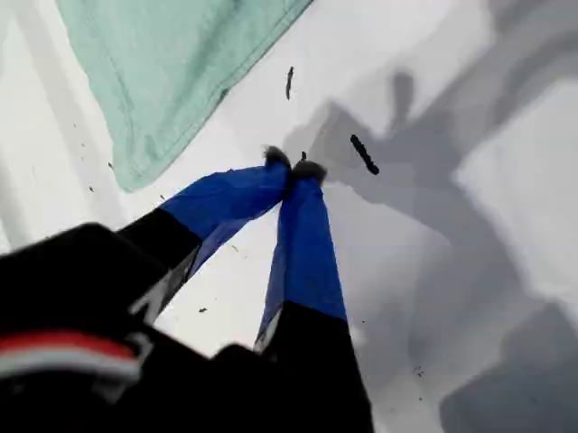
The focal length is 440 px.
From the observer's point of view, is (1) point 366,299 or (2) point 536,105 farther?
(1) point 366,299

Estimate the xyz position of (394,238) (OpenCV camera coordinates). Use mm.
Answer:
(34, 7, 140)

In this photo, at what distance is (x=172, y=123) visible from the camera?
193 millimetres

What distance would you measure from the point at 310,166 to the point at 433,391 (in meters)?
0.085

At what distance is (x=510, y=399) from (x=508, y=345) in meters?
0.017

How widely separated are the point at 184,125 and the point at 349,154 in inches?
3.16

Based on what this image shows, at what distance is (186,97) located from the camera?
18.3 cm

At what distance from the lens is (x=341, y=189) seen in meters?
0.147

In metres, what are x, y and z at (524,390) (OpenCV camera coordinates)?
(0.068, 0.050, 0.127)

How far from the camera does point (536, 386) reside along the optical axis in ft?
0.409

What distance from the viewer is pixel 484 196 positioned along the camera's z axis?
12.1cm

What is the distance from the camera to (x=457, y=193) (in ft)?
0.409

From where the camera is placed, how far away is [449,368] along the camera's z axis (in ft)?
0.460

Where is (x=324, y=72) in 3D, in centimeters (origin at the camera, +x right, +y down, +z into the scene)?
(1.2, -4.6, 14.0)

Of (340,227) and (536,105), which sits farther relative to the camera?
(340,227)

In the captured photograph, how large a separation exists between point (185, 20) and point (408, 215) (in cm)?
11.2

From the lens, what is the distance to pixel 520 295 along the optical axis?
0.398 ft

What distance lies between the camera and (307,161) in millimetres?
153

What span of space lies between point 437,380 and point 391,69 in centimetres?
9.8

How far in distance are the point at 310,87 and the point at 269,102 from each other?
18 mm
